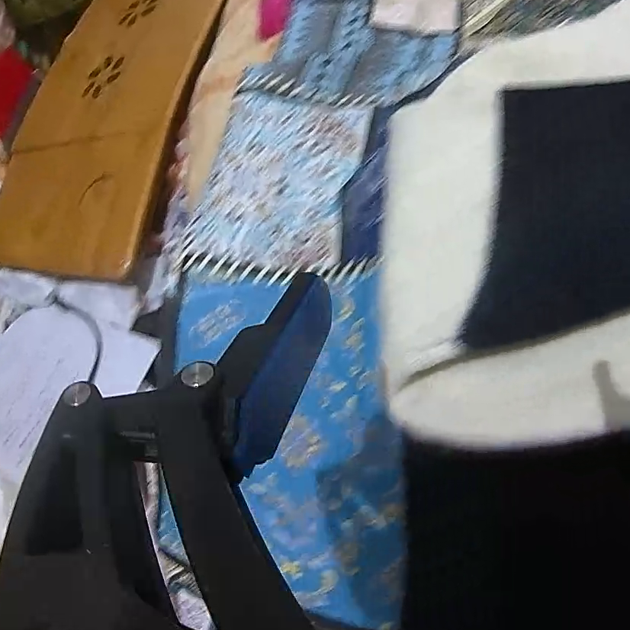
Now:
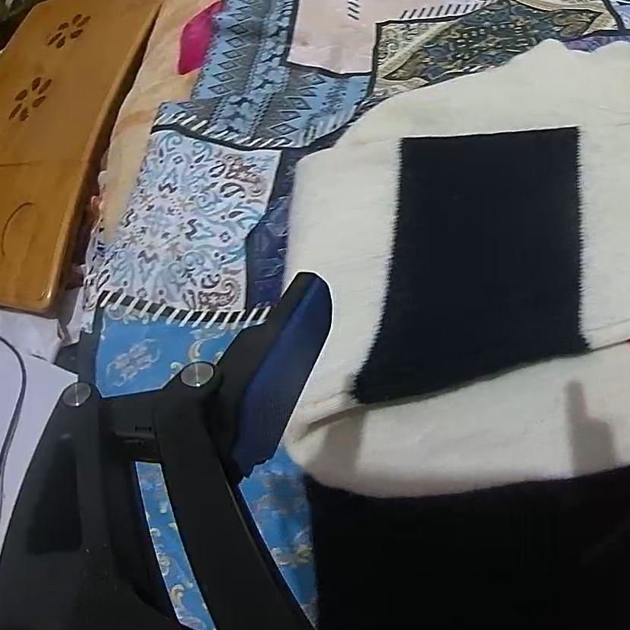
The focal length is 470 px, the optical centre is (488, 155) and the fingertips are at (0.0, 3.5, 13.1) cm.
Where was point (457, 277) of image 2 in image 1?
[561, 223]
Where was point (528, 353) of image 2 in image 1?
out of view
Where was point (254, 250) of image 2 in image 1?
[348, 204]
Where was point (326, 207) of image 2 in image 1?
[426, 156]
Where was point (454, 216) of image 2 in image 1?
[557, 163]
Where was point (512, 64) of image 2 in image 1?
[603, 16]
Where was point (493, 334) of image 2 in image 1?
[598, 280]
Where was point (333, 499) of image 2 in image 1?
[429, 454]
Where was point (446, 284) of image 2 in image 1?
[551, 230]
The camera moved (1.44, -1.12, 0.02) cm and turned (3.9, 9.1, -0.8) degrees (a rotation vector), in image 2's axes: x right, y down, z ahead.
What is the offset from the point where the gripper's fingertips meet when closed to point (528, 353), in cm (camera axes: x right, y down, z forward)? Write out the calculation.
In image 1: out of view, so can't triangulate
Depth by eye ≈ 19.7 cm
Right of the camera ≈ 1.8 cm
Down from the camera ≈ 8.9 cm
Offset = (right, down, depth) − fingertips = (1.8, 8.9, 19.7) − (0.0, 3.5, 13.1) = (1.8, 5.4, 6.6) cm
Would the fingertips close on that exact spot? no
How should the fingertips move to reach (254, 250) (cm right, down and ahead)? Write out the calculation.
In image 1: (348, 204)
Lens distortion: too large to triangulate
Depth by eye ≈ 27.1 cm
Right of the camera ≈ -15.0 cm
Down from the camera ≈ 6.1 cm
Offset = (right, down, depth) − fingertips = (-15.0, 6.1, 27.1) − (0.0, 3.5, 13.1) = (-15.0, 2.6, 14.0) cm
Would the fingertips close on that exact spot? no
